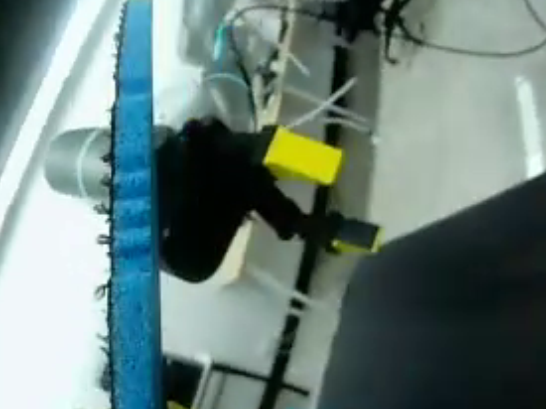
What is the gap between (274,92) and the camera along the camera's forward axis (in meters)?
3.18

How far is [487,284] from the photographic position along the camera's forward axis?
544 mm

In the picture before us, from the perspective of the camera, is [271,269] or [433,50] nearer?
[433,50]

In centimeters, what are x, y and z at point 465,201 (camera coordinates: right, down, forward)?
(93.3, -3.5, 186.3)

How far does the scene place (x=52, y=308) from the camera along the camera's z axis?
274.6cm

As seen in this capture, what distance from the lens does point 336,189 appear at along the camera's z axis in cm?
354.7

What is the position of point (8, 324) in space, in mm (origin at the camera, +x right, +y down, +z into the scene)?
(-1972, 909, 2623)

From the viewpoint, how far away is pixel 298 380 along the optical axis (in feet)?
9.62

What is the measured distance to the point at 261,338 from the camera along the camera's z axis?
10.169 ft

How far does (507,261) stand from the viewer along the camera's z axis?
518 mm

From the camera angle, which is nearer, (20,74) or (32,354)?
(32,354)

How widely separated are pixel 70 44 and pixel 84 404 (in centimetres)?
289.2

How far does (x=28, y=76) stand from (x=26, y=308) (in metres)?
1.90

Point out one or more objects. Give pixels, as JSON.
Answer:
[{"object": "insole", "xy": [136, 336]}]

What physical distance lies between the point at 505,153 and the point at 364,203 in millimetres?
1371

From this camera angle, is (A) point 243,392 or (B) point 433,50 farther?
(A) point 243,392

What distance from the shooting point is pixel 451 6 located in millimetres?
2299

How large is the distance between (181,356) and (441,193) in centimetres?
193.1
